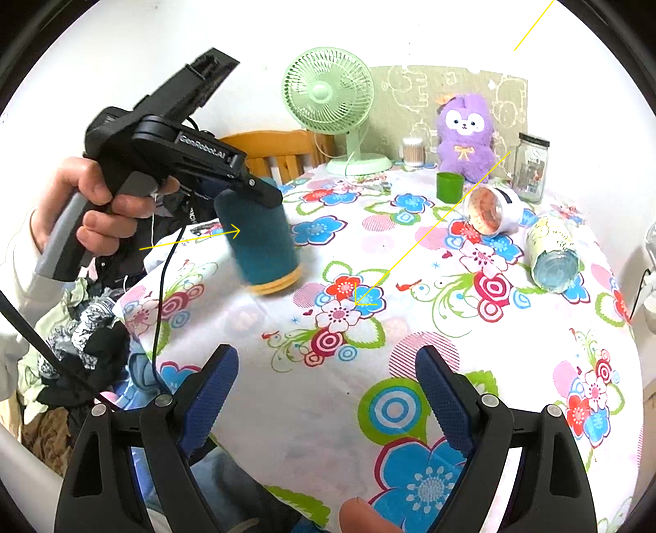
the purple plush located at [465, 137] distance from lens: 16.8 inches
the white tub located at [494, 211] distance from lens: 11.1 inches
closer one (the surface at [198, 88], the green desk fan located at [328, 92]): The surface at [198, 88]
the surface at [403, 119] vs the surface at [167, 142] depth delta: 17.5 inches
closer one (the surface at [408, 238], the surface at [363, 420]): The surface at [363, 420]
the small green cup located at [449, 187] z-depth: 15.0 inches
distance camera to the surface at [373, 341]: 8.3 inches
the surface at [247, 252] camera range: 9.1 inches
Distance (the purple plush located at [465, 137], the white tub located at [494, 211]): 10.7 inches
